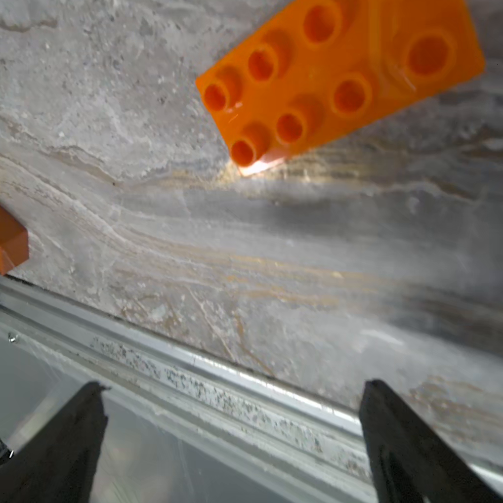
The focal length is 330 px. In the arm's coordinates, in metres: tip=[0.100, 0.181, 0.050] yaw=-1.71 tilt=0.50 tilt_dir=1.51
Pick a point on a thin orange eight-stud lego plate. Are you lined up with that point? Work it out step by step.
Thin orange eight-stud lego plate: pixel (342, 61)
Where the gripper would land: (294, 299)
Gap right in the picture: about 0.009 m
Gap up in the picture: about 0.083 m
Picture right, in the arm's axes = (cos(yaw), sin(yaw)) = (cos(-1.71), sin(-1.71)) = (-0.139, -0.990)
Picture up, in the arm's axes = (-sin(yaw), cos(yaw)) = (0.990, -0.139)
Move = gap right * picture right + gap up * picture up = 0.009 * (-0.139, -0.990) + 0.083 * (0.990, -0.139) = (0.081, -0.020) m
New position = tip + move = (0.100, 0.181) + (0.081, -0.020) = (0.181, 0.161) m
Length of the move = sqrt(0.081^2 + (-0.020)^2) = 0.083 m
Lined up (within 0.02 m)? 0.083 >= 0.02, so no
